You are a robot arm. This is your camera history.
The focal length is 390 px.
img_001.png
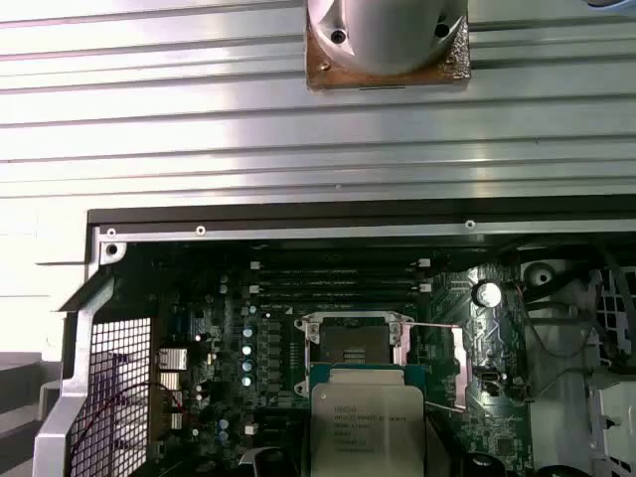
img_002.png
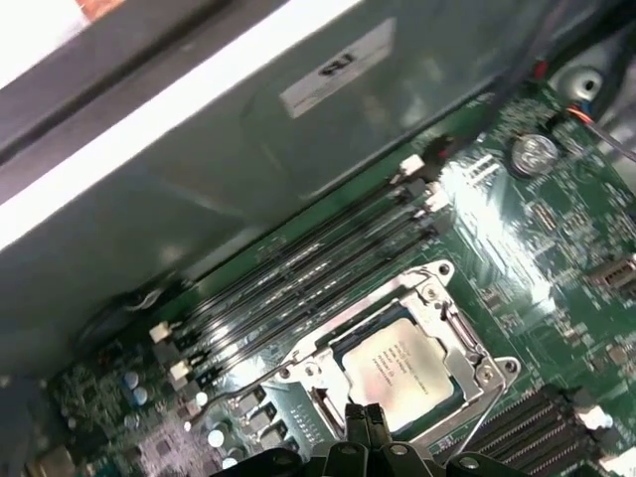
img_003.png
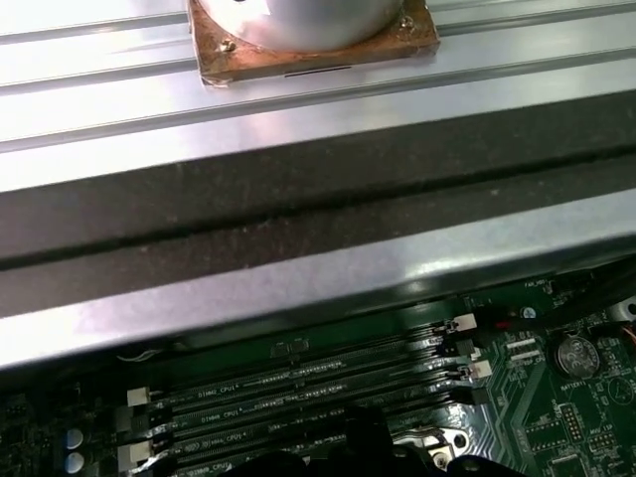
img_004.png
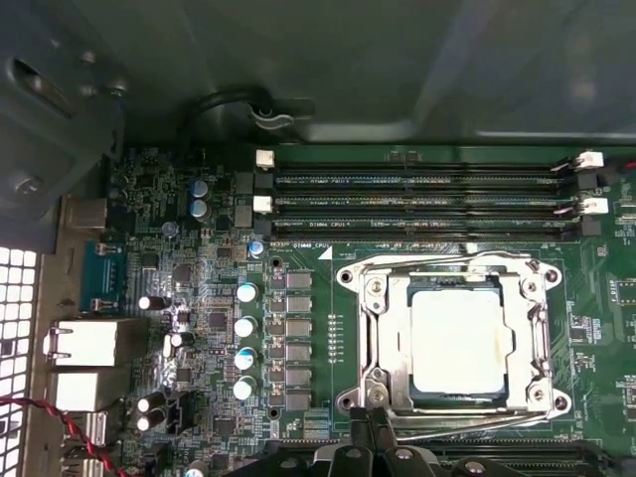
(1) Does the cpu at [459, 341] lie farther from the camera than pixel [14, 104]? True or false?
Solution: True.
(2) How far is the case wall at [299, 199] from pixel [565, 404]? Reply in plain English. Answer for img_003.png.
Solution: distance from the case wall at [299, 199] to pixel [565, 404] is roughly 7.9 in
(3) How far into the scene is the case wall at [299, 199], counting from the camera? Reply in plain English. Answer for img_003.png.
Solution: The case wall at [299, 199] sits 1.7 in from the camera.
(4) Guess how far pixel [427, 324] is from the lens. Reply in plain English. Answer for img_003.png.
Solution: From the lens, pixel [427, 324] is about 7.4 in away.
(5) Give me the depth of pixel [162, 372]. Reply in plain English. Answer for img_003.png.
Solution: The camera's distance to pixel [162, 372] comes out to 7.0 in.
